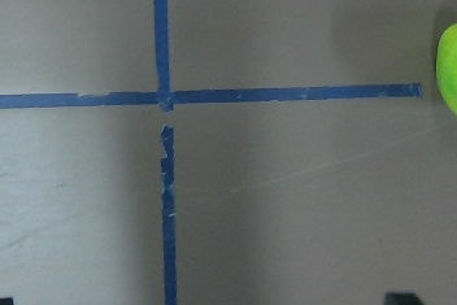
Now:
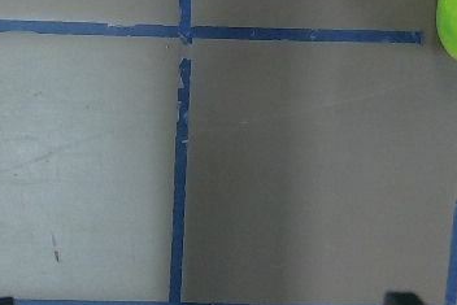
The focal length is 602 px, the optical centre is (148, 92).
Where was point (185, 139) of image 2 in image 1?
[171, 212]
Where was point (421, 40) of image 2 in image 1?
[419, 93]
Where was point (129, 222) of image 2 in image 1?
[114, 304]
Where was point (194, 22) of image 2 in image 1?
[173, 87]
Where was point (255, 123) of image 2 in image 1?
[245, 191]
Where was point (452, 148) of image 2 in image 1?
[455, 203]
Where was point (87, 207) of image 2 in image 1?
[68, 291]
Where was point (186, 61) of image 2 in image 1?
[167, 129]
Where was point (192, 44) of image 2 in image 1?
[174, 111]
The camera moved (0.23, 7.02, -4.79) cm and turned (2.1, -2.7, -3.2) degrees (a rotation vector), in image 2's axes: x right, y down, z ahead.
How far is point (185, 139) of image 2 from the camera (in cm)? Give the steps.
In image 1: (171, 212)
Lens distortion: small
Corrected for the turn = (171, 212) rotated by (-2.1, 2.7, 3.2) degrees = (192, 237)
Parallax in y = 237 - 139 = 98 px
Pixels from centre = 237 - 92 = 145 px
Depth = (focal length * move down - pixels from centre * move ahead) / parallax = (602 * 7.02 - 145 * (-4.79)) / 98 = (4226.04 - (-694.55)) / 98 = 4920.59 / 98 = 50.2 cm
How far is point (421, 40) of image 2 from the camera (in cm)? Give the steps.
In image 1: (419, 93)
Lens distortion: small
Corrected for the turn = (419, 93) rotated by (-2.1, 2.7, 3.2) degrees = (453, 132)
Parallax in y = 132 - 40 = 92 px
Pixels from centre = 132 - 92 = 40 px
Depth = (focal length * move down - pixels from centre * move ahead) / parallax = (602 * 7.02 - 40 * (-4.79)) / 92 = (4226.04 - (-191.6)) / 92 = 4417.64 / 92 = 48.0 cm
